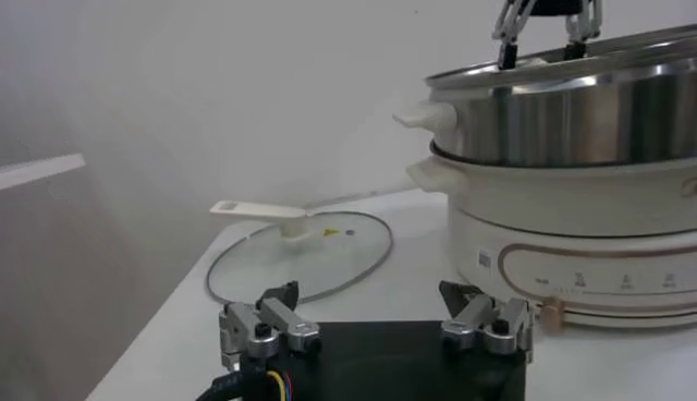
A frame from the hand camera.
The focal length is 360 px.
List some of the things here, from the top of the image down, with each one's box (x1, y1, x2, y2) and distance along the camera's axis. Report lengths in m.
- white electric cooker: [394, 26, 697, 328], 0.264 m
- glass pot lid: [206, 211, 393, 303], 0.533 m

